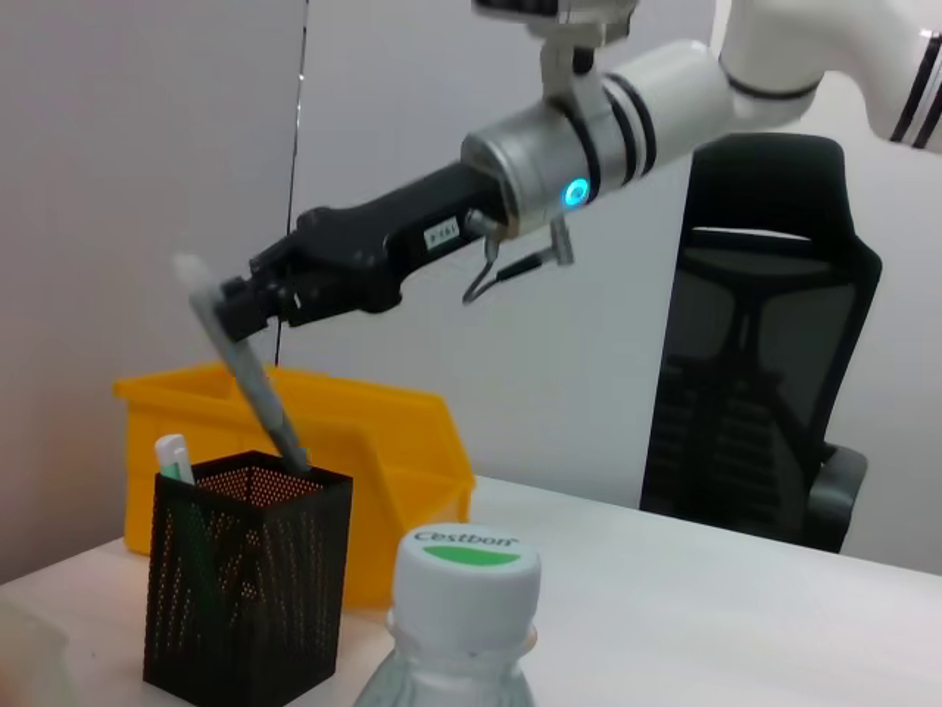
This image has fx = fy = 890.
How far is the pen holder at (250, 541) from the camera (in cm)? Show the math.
Real size: about 9.6 cm
Edges: (150, 574), (341, 587)
Size in pixels = sqrt((341 - 150)^2 + (587 - 574)^2) = 191 px
Depth = focal length * real size / size in pixels = 890 * 9.6 / 191 = 44.7 cm
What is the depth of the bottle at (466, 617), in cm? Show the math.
Real size: about 3.0 cm
Edges: (389, 614), (532, 621)
Size in pixels = sqrt((532 - 389)^2 + (621 - 614)^2) = 143 px
Depth = focal length * real size / size in pixels = 890 * 3.0 / 143 = 18.7 cm
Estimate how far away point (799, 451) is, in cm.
165.5
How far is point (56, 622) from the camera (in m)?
0.513
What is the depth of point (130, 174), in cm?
70.4
